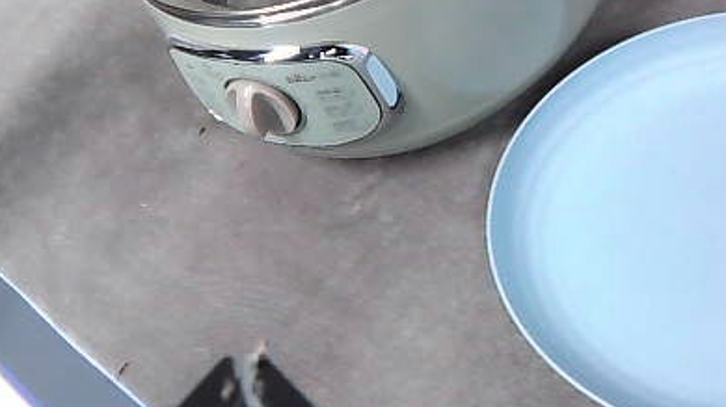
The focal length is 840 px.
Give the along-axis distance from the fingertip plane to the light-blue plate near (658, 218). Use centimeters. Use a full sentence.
Projected onto the approach axis, the distance from the fingertips to the light-blue plate near (658, 218) comes to 24 cm.

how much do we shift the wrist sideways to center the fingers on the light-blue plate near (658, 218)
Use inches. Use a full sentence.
Taken left-right from the claw, the light-blue plate near (658, 218) is located 7 in right.

